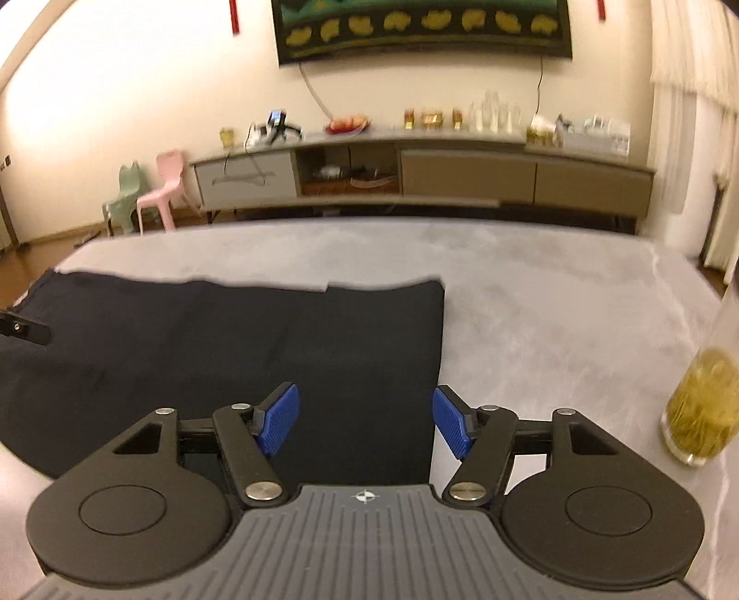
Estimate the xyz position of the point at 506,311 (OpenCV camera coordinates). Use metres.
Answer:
(0.131, 0.001, 0.314)

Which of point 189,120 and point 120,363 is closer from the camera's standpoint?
point 120,363

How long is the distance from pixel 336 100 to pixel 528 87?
0.97 meters

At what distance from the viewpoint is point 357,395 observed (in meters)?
0.25

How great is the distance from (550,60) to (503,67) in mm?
246

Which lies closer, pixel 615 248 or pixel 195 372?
pixel 195 372

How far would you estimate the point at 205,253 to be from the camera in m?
0.49

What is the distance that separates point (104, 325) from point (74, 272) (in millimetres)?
313

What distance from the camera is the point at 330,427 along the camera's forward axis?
0.23m

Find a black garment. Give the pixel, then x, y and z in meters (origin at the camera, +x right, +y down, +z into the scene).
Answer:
(258,332), at (-0.107, 0.022, 0.322)

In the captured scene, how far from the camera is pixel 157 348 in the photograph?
311 mm

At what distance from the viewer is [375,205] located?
1643 mm

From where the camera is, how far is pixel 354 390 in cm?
25.5

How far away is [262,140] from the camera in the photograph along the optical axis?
5.143 feet

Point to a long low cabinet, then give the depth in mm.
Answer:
(415, 175), 1369 mm

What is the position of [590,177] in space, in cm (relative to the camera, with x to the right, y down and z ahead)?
(92.0, -55.1, 115.4)

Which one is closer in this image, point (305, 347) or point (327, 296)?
point (305, 347)

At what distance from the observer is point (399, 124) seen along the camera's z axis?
5.107ft

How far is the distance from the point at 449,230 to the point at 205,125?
197.4 centimetres
